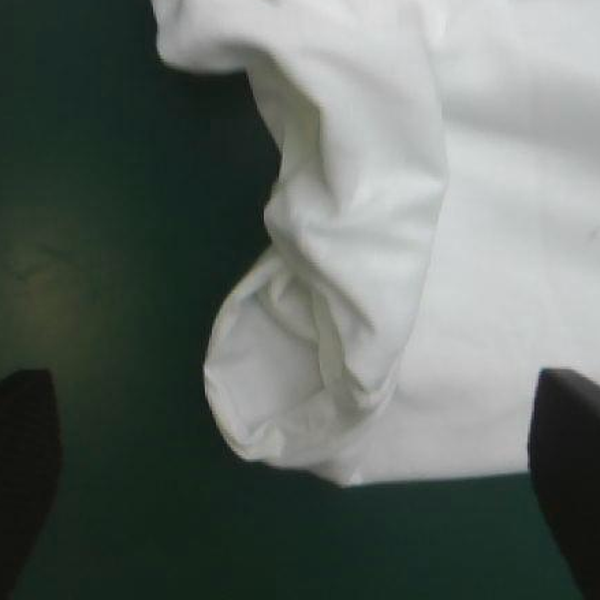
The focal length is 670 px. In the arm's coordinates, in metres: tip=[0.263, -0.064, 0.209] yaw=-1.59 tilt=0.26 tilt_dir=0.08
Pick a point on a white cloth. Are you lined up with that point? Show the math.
White cloth: pixel (499, 120)
Spot straight below the gripper: (304, 287)
Gap right in the picture ≈ 0.073 m
Gap up in the picture ≈ 0.057 m
Picture right, in the arm's axes = (cos(yaw), sin(yaw)) = (cos(-1.59), sin(-1.59)) = (-0.019, -1.000)
Picture up, in the arm's axes = (-sin(yaw), cos(yaw)) = (1.000, -0.019)
Move = gap right · picture right + gap up · picture up = 0.073 · (-0.019, -1.000) + 0.057 · (1.000, -0.019) = (0.056, -0.074) m
New position = tip + move = (0.263, -0.064) + (0.056, -0.074) = (0.319, -0.138) m
Distance to move = √(0.056² + (-0.074)²) = 0.093 m
Lined up (within 0.02 m)? 0.093 ≥ 0.02, so no
